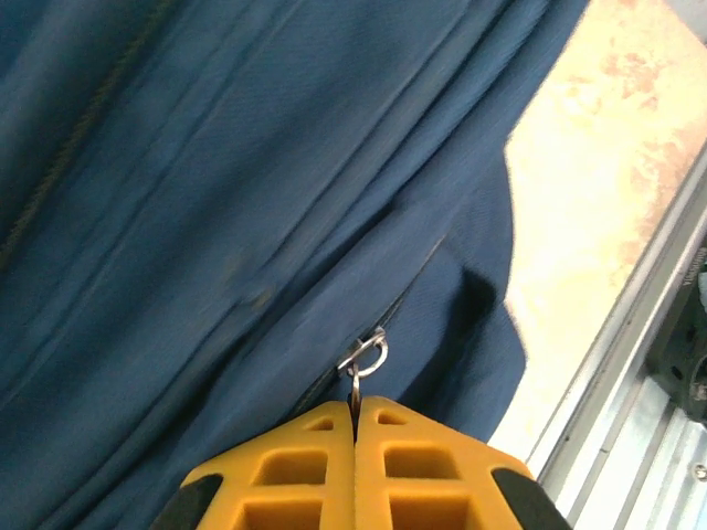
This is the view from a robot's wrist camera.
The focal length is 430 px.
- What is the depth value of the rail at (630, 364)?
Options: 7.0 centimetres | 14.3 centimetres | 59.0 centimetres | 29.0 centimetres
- 29.0 centimetres
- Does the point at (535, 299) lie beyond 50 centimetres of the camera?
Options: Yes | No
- No
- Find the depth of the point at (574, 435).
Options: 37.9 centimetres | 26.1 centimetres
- 26.1 centimetres
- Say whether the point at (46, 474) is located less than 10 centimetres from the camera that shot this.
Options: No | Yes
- Yes
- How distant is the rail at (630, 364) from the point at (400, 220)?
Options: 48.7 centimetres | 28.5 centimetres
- 28.5 centimetres
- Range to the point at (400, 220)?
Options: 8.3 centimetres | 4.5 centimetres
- 8.3 centimetres
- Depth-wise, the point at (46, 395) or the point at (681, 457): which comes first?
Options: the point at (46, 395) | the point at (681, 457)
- the point at (46, 395)
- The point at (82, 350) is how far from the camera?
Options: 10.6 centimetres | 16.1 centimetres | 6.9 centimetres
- 6.9 centimetres
